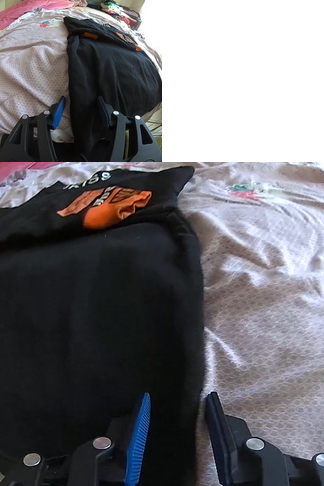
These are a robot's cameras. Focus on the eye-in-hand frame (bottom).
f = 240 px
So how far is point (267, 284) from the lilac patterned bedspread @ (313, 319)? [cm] 4.0 cm.
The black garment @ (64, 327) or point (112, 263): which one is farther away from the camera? Point (112, 263).
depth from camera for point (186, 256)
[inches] 6.7 in.
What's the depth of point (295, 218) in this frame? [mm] 219 mm.
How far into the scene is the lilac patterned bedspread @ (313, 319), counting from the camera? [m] 0.134 m.
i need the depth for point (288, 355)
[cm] 12.4 cm.
